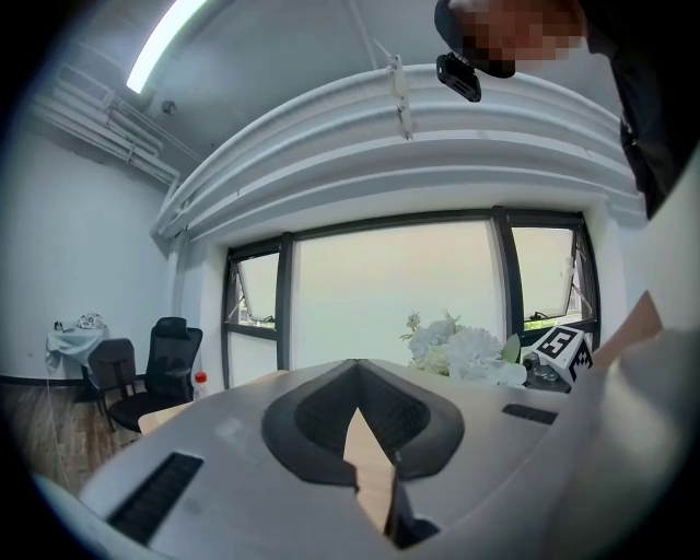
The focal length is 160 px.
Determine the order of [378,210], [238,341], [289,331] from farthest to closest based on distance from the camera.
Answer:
[238,341], [289,331], [378,210]

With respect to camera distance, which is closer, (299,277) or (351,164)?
(351,164)

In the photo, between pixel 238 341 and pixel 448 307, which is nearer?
pixel 448 307

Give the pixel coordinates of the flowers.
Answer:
(459, 349)

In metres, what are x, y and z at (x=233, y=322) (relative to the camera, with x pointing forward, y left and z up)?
(1.531, 1.275, -0.460)

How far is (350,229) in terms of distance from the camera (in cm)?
120.7

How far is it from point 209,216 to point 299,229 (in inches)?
40.74

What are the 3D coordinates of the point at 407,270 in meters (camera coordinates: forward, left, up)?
(1.075, -0.372, 0.059)

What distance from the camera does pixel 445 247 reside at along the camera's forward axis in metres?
1.017

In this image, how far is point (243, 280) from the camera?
5.323 ft

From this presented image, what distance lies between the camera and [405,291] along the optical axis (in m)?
1.062

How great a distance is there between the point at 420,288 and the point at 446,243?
359 mm

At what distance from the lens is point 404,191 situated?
0.828m

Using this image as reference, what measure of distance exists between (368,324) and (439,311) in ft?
1.563

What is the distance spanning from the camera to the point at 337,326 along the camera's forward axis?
1.169 meters

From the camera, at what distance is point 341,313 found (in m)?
1.173

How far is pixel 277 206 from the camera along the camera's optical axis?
1.107 meters

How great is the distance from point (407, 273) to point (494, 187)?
2.467 ft
